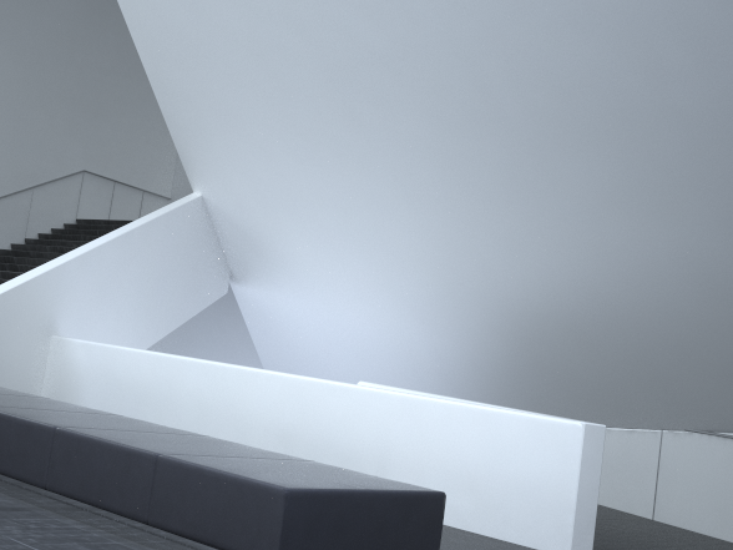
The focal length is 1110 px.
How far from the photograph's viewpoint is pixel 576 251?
12032 millimetres

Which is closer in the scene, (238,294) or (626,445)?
(626,445)

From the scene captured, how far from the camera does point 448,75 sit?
11426 millimetres

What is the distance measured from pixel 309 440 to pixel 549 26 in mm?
4647

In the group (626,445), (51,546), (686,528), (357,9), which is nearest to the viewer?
(51,546)

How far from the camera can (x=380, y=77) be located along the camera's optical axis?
40.4ft

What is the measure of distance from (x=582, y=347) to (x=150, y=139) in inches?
621

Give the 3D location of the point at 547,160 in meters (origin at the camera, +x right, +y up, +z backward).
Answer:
(1.83, 1.16, -11.27)

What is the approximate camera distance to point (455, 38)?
1092 centimetres

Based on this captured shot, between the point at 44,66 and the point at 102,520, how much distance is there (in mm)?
17528

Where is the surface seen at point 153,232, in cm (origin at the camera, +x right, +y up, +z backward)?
(-329, 66, -1694)

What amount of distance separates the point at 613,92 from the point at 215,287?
10.7 meters

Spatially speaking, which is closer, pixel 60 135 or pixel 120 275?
pixel 120 275

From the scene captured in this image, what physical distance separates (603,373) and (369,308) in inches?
175

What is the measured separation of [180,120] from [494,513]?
9.35 m

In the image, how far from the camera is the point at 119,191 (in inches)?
1004

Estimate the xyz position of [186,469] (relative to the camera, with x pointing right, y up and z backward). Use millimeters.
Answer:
(-1092, -1176, -6693)

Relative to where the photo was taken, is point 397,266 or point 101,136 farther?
point 101,136

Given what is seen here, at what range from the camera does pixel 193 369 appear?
494 inches

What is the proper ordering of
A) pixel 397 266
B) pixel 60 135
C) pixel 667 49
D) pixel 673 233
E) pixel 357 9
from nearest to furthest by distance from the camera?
pixel 667 49
pixel 673 233
pixel 357 9
pixel 397 266
pixel 60 135

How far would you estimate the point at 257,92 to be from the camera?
14541mm

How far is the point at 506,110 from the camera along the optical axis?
11.2m

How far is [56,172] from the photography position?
23.5 m
